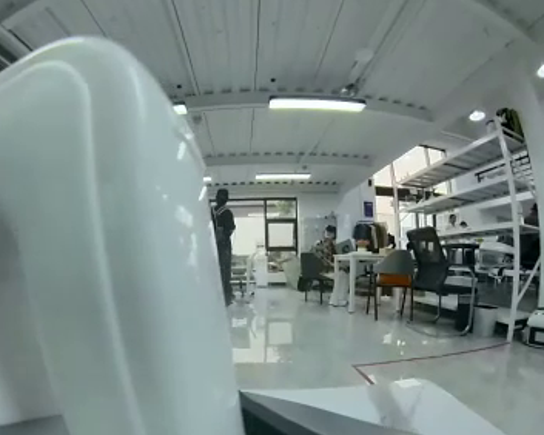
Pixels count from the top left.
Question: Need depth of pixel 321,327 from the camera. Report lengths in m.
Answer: 2.33

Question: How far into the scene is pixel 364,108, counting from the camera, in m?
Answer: 3.36

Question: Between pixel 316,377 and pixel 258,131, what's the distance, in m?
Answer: 3.89

